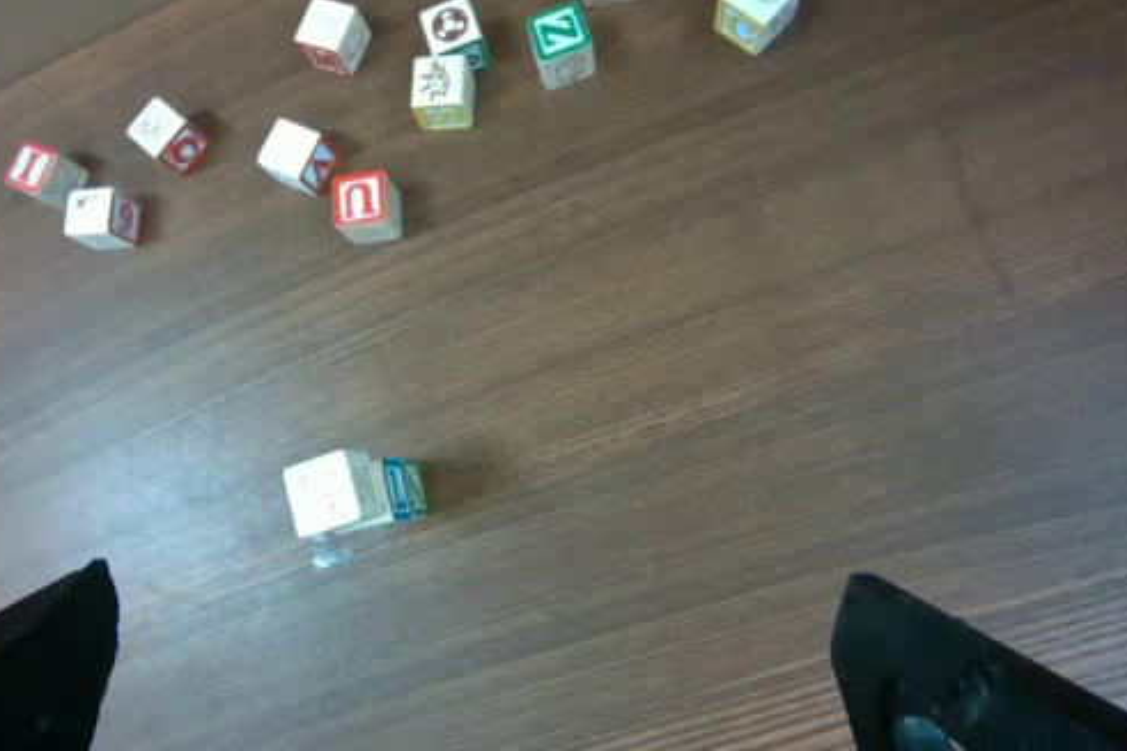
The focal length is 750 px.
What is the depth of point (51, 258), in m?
0.486
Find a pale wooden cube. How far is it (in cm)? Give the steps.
Pixel: (102, 219)
Endpoints: (103, 189), (103, 249)
Apparent size = 249 − 189 = 60 px
Physical size ≈ 3.6 cm
Distance from the camera = focal length × physical size / apparent size = 750 × 3.6 / 60 = 45.0 cm
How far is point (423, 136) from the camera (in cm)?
44.4
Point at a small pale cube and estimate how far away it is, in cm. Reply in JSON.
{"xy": [754, 5], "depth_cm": 38.6}
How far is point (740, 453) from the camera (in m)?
0.369
